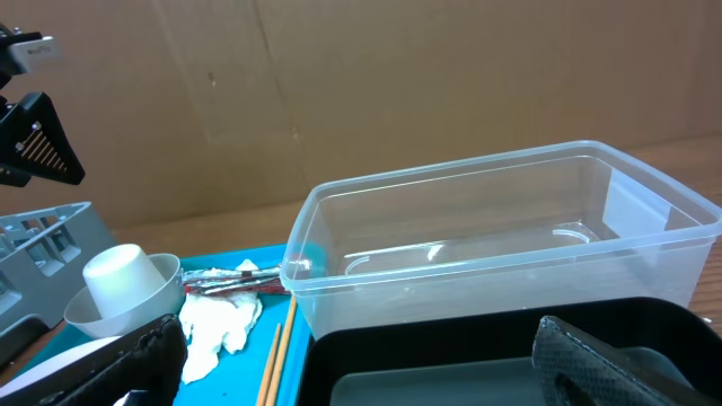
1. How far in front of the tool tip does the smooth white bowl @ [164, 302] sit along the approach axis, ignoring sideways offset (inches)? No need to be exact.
9 in
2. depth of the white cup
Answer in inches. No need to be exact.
15 in
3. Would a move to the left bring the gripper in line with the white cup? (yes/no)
Yes
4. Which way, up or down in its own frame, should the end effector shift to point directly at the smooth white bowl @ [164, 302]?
Down
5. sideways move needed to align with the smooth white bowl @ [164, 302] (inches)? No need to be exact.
8 in to the left
